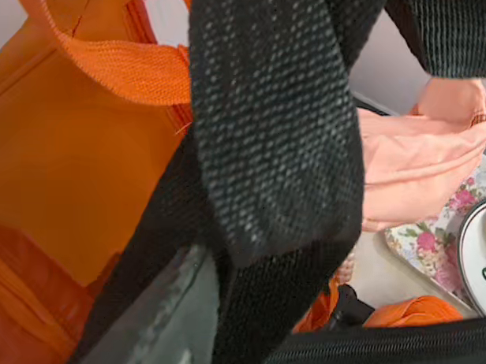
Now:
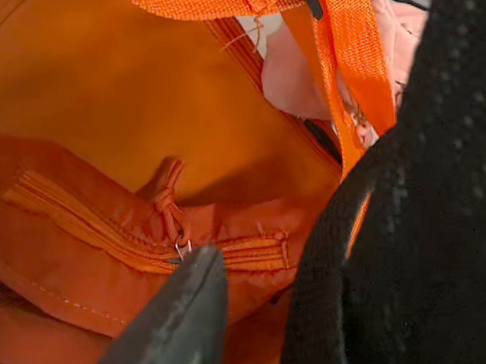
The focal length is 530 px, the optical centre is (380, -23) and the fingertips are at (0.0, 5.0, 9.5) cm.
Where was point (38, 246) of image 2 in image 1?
out of view
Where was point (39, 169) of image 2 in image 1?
out of view
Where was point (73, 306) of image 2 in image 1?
out of view
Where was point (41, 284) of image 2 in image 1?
out of view
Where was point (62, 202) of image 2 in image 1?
[14, 289]
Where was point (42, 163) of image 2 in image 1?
[1, 247]
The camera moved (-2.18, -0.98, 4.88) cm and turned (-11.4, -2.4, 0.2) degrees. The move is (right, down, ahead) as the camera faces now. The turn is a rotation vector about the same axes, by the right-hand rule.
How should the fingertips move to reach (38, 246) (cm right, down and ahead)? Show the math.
Match in image 1: out of view, so can't triangulate
Estimated depth ≈ 26.0 cm
Right of the camera ≈ -16.9 cm
Down from the camera ≈ 12.4 cm
Offset = (right, down, depth) − fingertips = (-16.9, 12.4, 26.0) − (0.0, 5.0, 9.5) = (-16.9, 7.4, 16.5) cm
Between the fingers? no
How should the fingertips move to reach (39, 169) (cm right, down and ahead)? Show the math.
Match in image 1: out of view, so can't triangulate
Estimated depth ≈ 25.2 cm
Right of the camera ≈ -16.3 cm
Down from the camera ≈ 8.6 cm
Offset = (right, down, depth) − fingertips = (-16.3, 8.6, 25.2) − (0.0, 5.0, 9.5) = (-16.3, 3.6, 15.7) cm
Between the fingers? no
